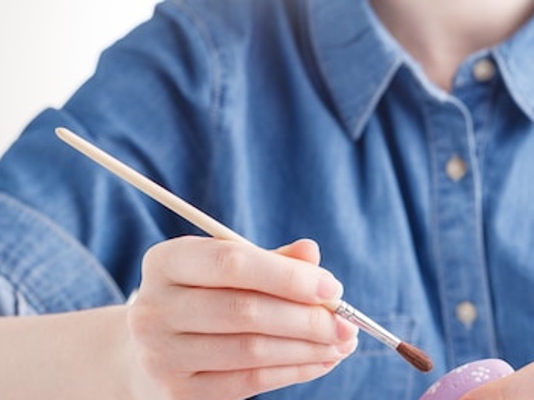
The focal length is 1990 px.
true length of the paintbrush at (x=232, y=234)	19.7 cm
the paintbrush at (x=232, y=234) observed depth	88.1 cm
